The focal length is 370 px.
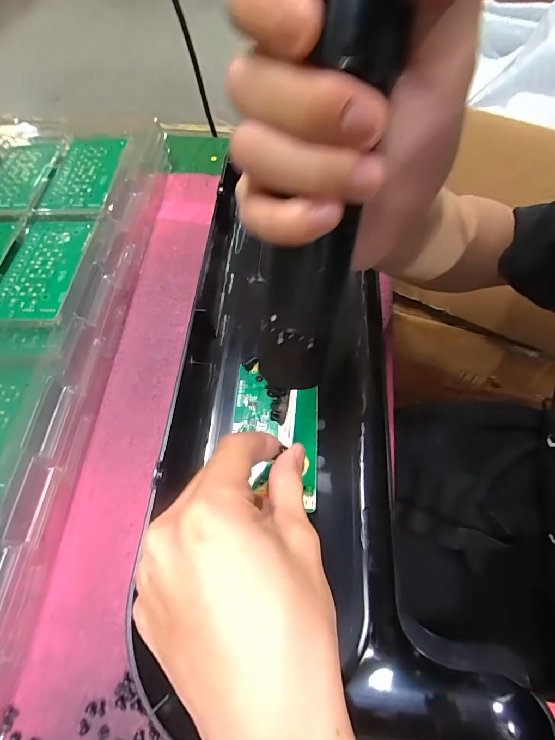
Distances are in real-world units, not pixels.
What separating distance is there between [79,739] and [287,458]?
0.186 meters

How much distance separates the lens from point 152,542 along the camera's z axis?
13.9cm

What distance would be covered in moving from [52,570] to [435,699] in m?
0.233

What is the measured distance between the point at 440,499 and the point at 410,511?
3.5 centimetres

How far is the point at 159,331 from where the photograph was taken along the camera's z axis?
317mm

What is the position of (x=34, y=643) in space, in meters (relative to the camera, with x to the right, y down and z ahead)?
(-0.141, 0.159, 0.216)

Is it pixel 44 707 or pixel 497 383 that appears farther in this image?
pixel 497 383

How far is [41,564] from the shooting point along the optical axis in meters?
0.234

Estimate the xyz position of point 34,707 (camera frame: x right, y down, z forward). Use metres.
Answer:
(-0.133, 0.185, 0.204)

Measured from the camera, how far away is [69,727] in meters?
0.200

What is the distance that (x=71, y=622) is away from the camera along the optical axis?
0.222m

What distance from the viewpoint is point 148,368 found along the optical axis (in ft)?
0.993

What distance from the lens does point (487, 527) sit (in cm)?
35.9

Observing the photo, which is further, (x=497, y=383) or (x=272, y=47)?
(x=497, y=383)

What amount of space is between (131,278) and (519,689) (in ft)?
1.267

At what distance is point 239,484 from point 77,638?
16.7 cm

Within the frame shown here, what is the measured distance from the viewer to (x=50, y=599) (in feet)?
0.744

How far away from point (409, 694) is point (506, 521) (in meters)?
0.212

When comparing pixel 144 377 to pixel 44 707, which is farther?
pixel 144 377

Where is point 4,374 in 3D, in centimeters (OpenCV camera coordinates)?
(-20.1, 0.3, 27.3)

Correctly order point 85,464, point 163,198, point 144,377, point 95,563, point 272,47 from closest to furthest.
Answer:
point 272,47 → point 95,563 → point 85,464 → point 144,377 → point 163,198

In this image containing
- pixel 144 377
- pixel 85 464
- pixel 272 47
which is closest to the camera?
pixel 272 47

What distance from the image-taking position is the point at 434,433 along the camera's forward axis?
46.4 centimetres
